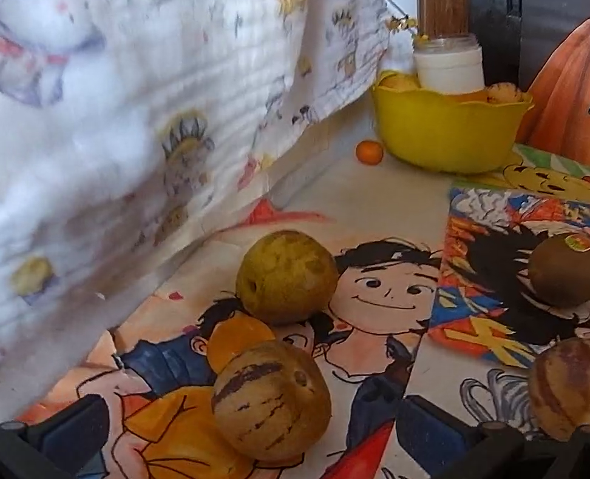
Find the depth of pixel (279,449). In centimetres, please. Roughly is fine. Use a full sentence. The distance from the camera to pixel (279,449) is 16 cm.
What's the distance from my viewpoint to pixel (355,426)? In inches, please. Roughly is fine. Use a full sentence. Pixel (355,426) appears at a camera distance of 8 in.
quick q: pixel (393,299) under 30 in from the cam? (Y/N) Y
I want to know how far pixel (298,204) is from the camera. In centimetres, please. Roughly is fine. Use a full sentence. From the lens, pixel (298,204) is about 42 cm away.
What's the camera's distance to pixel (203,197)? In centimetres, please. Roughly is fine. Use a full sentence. Pixel (203,197) sits 23 cm from the camera.
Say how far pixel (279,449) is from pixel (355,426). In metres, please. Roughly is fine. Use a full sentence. A string stretched from pixel (279,449) to pixel (355,426) would measure 0.05 m.
